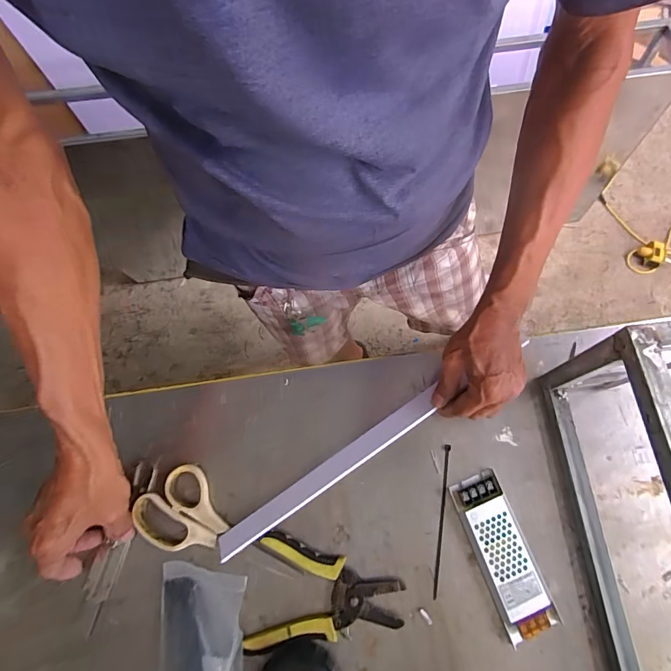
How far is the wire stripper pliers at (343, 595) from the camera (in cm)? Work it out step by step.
Edge pixels: (244, 651), (405, 584)
Physical size parallel to the image plane ≈ 17.3 cm
Size in the image = √((405 − 244)² + (651 − 584)²) = 174 px
Focal length ≈ 410 px
Distance = focal length × physical size / size in the image = 410 × 17.3 / 174 = 40.8 cm
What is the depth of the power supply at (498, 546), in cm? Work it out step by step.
Edge pixels: (470, 477), (537, 635)
Physical size parallel to the image plane ≈ 17.5 cm
Size in the image = √((537 − 470)² + (635 − 477)²) = 172 px
Distance = focal length × physical size / size in the image = 410 × 17.5 / 172 = 41.7 cm
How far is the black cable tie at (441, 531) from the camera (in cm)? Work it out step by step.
Edge pixels: (447, 444), (434, 601)
Physical size parallel to the image plane ≈ 16.9 cm
Size in the image = √((447 − 434)² + (601 − 444)²) = 158 px
Distance = focal length × physical size / size in the image = 410 × 16.9 / 158 = 43.9 cm
